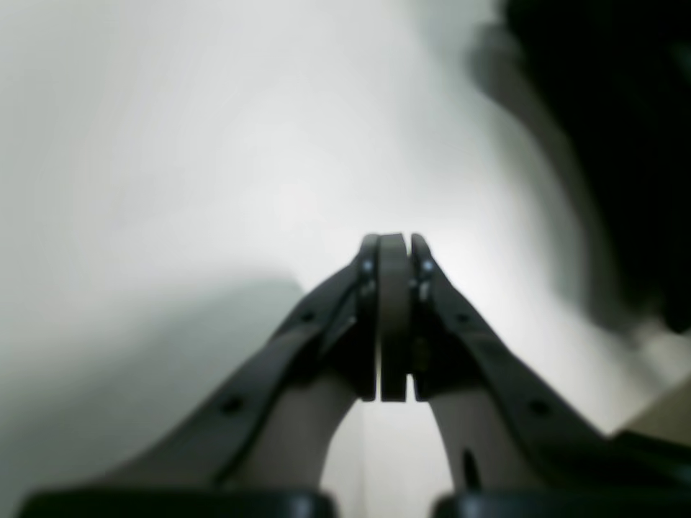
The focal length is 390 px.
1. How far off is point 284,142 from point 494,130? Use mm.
105
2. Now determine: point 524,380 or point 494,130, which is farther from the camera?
point 494,130
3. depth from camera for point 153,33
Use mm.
155
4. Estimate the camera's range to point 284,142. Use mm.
162
